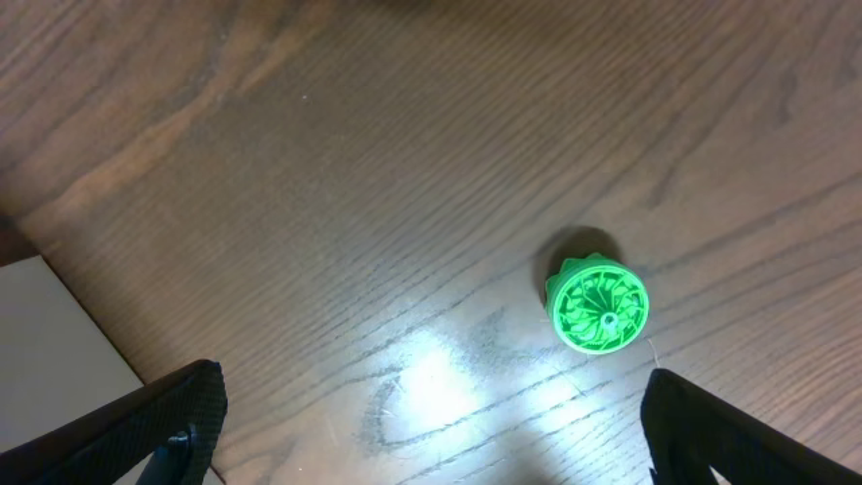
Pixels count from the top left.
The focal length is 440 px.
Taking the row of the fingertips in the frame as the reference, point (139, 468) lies below it.
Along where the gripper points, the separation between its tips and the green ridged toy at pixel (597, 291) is 13 cm.
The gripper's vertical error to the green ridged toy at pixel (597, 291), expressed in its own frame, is 5 cm down.
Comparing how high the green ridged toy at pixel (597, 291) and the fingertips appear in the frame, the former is higher.
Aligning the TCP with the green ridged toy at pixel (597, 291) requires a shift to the right.
